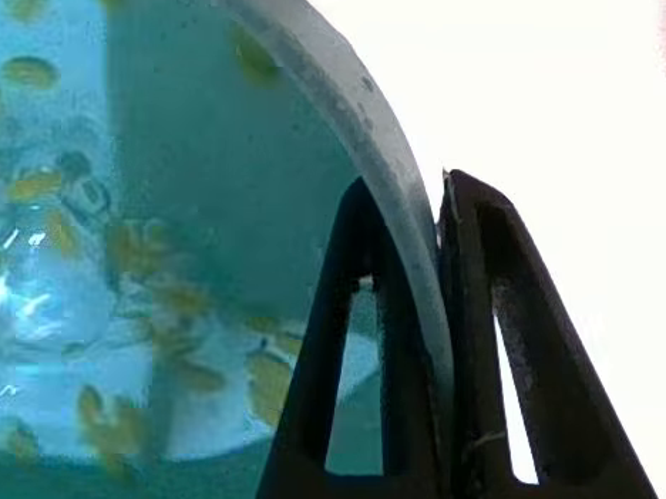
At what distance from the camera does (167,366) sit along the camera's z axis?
0.154 metres

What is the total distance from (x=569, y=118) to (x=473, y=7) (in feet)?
0.204

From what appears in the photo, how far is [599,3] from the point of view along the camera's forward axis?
371 mm

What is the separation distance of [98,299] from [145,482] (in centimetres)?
3.4

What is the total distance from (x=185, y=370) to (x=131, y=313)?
0.013 metres

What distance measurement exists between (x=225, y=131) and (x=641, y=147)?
0.932ft

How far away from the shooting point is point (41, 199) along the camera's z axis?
0.148m

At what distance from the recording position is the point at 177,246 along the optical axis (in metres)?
0.149

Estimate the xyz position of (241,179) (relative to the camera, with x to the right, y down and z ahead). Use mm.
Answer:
(-14, -11, 143)

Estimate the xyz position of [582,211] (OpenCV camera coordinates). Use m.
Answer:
(0.108, -0.017, 0.395)

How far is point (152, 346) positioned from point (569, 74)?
10.89 inches

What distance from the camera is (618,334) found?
0.405 metres

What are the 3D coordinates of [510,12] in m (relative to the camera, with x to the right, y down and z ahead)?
(0.074, -0.099, 0.380)

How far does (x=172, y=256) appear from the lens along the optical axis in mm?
149

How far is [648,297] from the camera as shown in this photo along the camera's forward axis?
1.306ft

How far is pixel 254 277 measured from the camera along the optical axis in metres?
0.149

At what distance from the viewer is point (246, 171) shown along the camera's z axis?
14.2cm
